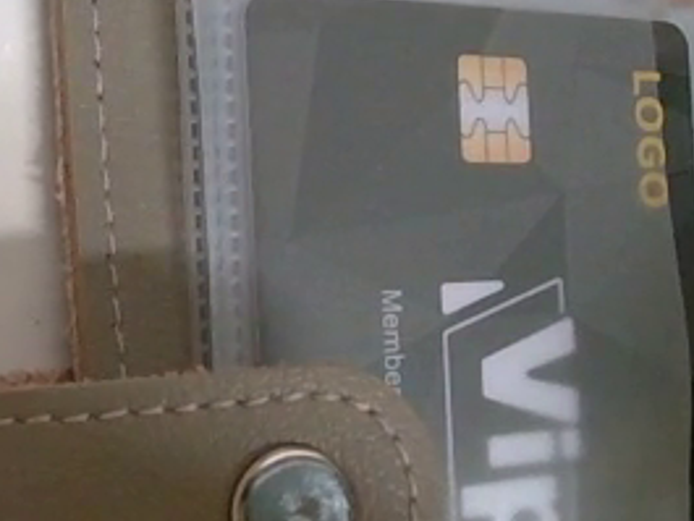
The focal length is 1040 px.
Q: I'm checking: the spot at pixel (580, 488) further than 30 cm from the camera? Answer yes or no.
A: No
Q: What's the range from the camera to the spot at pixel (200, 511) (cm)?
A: 7.5 cm
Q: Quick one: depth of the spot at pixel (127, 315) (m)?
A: 0.090 m
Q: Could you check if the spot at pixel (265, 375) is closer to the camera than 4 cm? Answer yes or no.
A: No
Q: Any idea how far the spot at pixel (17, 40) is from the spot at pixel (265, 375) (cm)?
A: 4.0 cm
